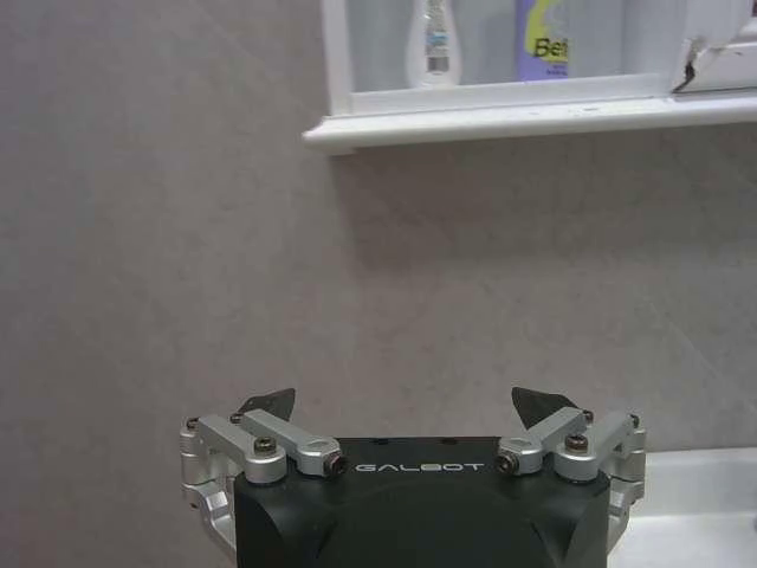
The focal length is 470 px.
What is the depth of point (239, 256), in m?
0.509
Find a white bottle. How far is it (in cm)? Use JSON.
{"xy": [434, 64], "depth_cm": 39.2}
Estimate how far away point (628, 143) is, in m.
0.470
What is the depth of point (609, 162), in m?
0.476
